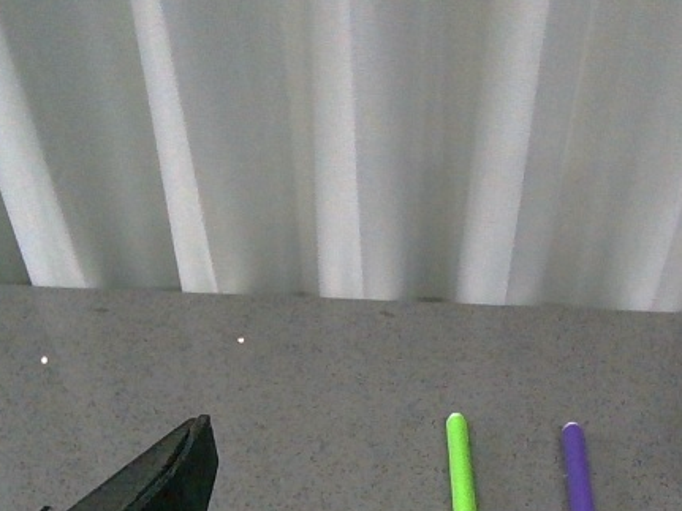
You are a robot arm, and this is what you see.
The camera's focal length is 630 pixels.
<question>Could you estimate how far the point at (369, 43) is from the camera? In metres, please.</question>
<answer>~0.534 meters</answer>
<question>Next, the distance between the point at (519, 377) and the point at (496, 252). In metres, please.</question>
<answer>~0.134 meters</answer>
<question>Work out how far the point at (662, 495) is from the point at (369, 43). In metres, please.</question>
<answer>~0.416 meters</answer>
<question>How far away from the viewer does the point at (496, 252) sit? In metres, please.</question>
<answer>~0.613 meters</answer>
<question>Does the camera see the point at (662, 495) from a shorter distance than the point at (310, 154)? Return a boolean.</question>
<answer>True</answer>
